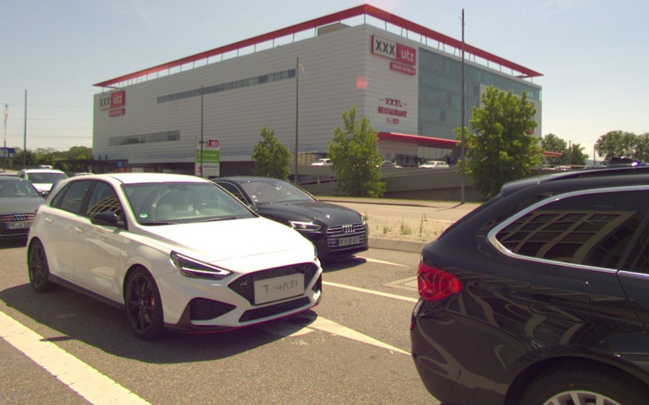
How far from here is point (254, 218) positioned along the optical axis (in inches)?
221

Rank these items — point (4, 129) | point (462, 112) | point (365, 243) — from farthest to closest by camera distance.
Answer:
point (4, 129)
point (462, 112)
point (365, 243)

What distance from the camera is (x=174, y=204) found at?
6271 millimetres

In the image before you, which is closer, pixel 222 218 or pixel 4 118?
pixel 222 218

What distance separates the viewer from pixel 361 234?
7944mm

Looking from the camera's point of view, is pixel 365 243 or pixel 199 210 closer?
pixel 199 210

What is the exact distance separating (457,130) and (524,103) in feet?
16.2

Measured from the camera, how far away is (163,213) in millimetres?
6163

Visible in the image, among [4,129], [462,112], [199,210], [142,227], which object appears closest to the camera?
[142,227]

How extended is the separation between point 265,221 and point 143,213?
122 centimetres

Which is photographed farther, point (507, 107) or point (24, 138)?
point (24, 138)

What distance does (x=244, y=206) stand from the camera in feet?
19.8

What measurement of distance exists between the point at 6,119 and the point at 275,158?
1901 inches

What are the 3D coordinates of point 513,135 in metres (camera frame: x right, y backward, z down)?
(12.71, -33.26, -4.33)

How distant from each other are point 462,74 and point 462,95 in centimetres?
124

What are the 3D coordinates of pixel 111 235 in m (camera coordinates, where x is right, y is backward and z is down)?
(-2.06, -4.98, 0.31)

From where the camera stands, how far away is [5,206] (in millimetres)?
10386

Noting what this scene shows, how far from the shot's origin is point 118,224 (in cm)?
507

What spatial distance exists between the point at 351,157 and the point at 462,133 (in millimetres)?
13595

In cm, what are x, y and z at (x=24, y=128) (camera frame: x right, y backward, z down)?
(-3624, -6160, -878)

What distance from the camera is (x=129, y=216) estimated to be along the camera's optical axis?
16.2 ft

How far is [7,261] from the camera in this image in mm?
8651

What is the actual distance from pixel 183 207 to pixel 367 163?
120 feet
